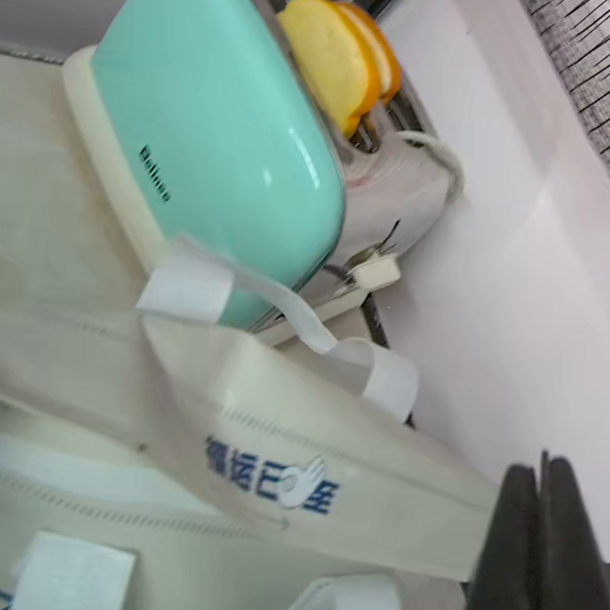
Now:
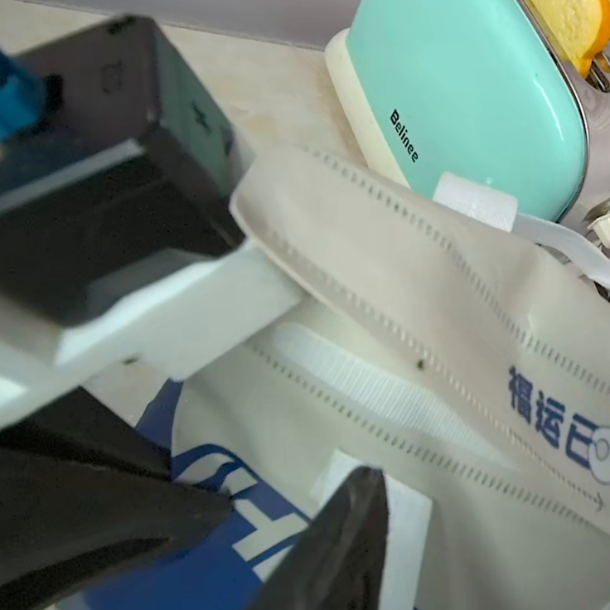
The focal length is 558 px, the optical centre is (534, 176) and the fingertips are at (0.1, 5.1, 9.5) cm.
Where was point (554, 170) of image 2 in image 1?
[311, 225]
